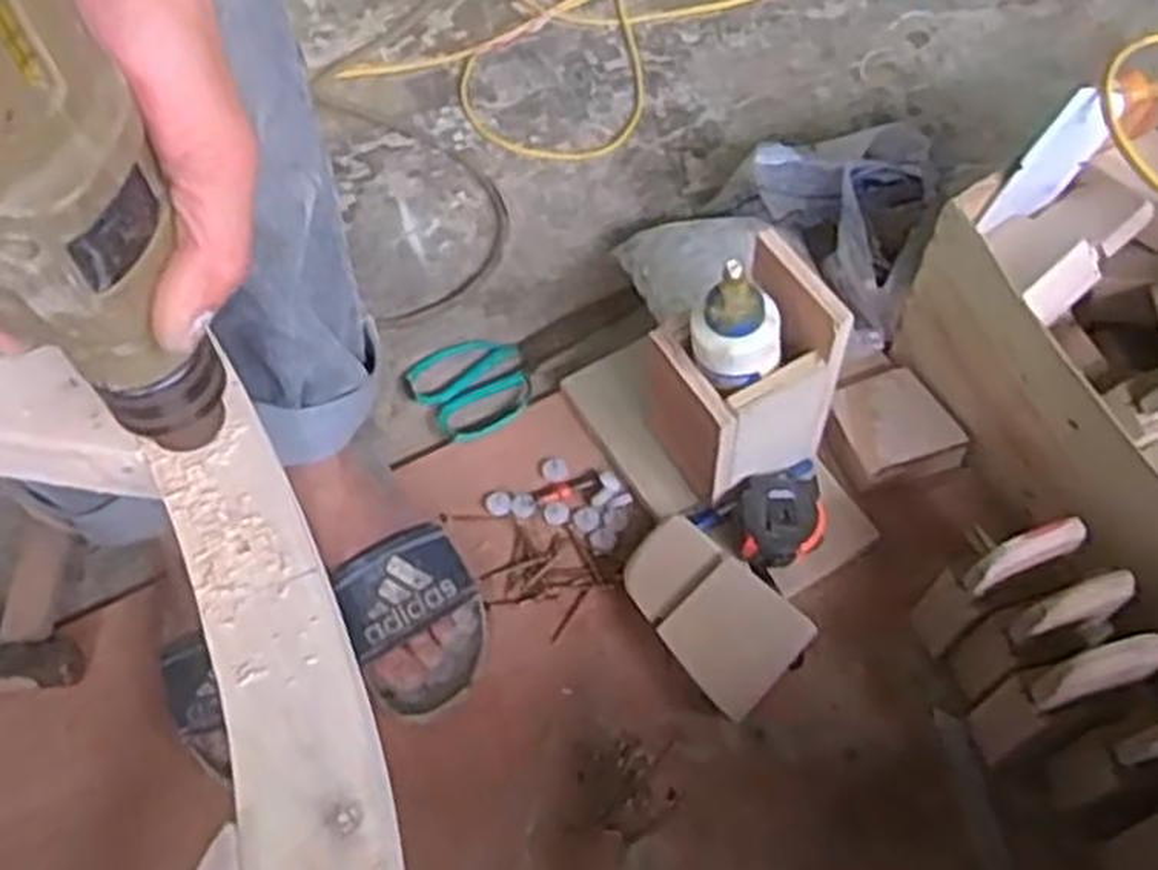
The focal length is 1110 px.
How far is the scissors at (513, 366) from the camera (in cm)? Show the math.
Edge pixels: (401, 384), (642, 304)
Physical size across the line of sight ~ 22.7 cm
Size in pixels = sqrt((642 - 401)**2 + (384 - 304)**2) = 254 px
Depth = focal length * physical size / size in pixels = 1110 * 22.7 / 254 = 99.2 cm
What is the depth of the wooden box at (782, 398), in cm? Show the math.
Edge pixels: (667, 454), (836, 296)
Physical size across the line of sight ~ 17.5 cm
Size in pixels = sqrt((836 - 667)**2 + (454 - 296)**2) = 231 px
Depth = focal length * physical size / size in pixels = 1110 * 17.5 / 231 = 84.1 cm
